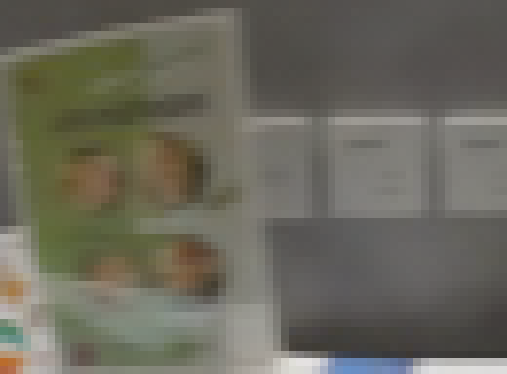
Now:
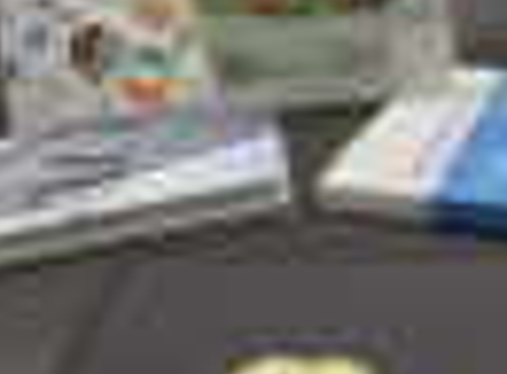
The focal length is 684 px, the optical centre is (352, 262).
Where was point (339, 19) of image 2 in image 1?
[171, 313]
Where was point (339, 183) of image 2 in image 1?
out of view
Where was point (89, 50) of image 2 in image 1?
out of view
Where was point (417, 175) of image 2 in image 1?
out of view
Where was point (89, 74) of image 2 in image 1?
out of view
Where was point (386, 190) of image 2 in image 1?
out of view
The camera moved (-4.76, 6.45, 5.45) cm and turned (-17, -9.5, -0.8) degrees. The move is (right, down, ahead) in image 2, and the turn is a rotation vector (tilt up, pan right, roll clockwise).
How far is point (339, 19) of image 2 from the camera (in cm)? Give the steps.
Match in image 1: (171, 313)
Lens distortion: too large to triangulate
Depth ≈ 51.8 cm
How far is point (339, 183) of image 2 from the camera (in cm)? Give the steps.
Match in image 1: out of view, so can't triangulate
Depth ≈ 41.8 cm
